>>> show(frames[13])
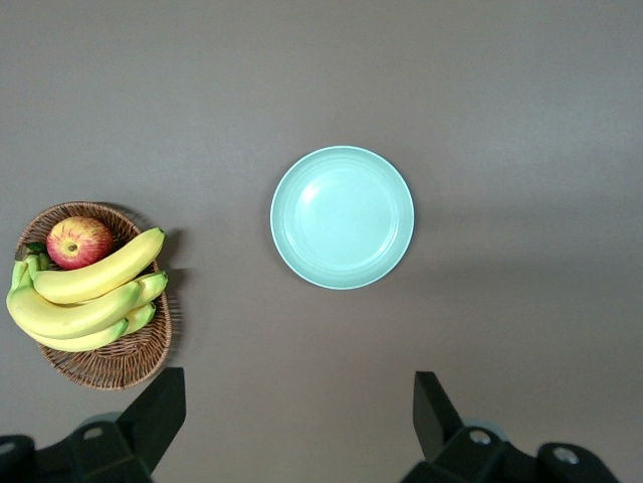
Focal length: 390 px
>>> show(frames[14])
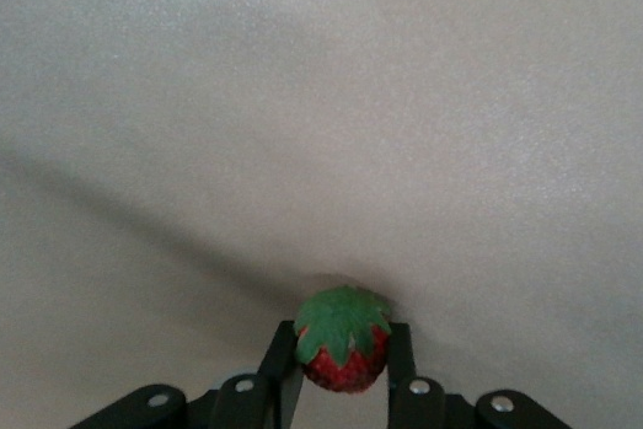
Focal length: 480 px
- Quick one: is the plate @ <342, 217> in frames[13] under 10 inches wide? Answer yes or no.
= Yes
